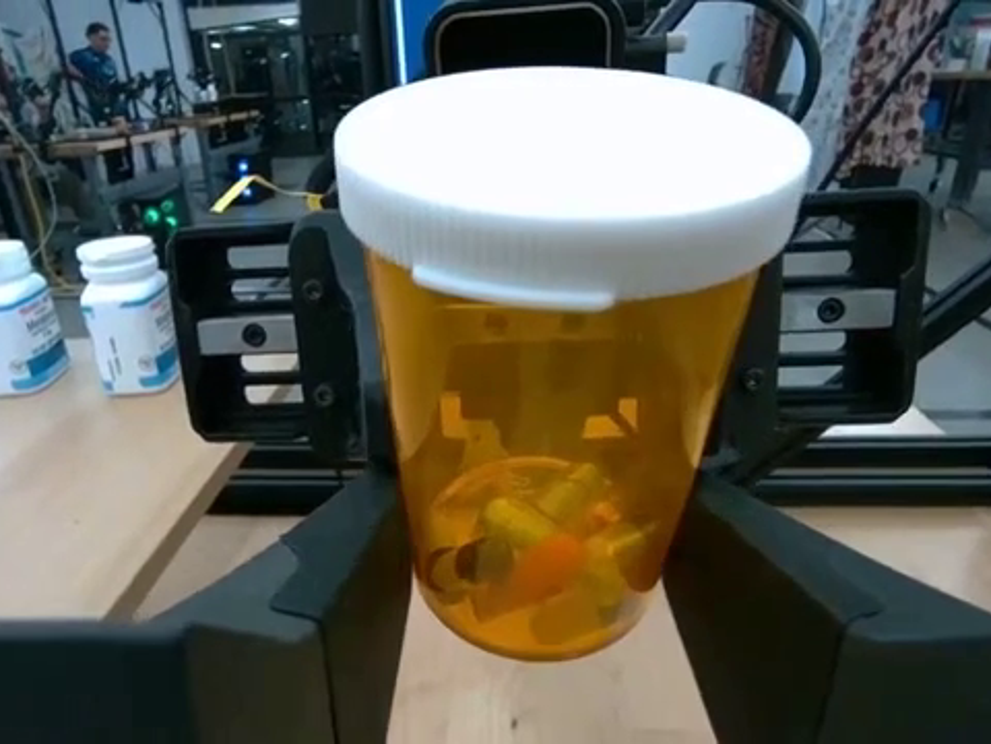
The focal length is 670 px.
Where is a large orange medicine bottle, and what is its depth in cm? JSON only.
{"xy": [570, 199], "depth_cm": 5.5}
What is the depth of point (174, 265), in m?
0.168
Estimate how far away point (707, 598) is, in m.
0.084
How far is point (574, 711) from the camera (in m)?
0.350
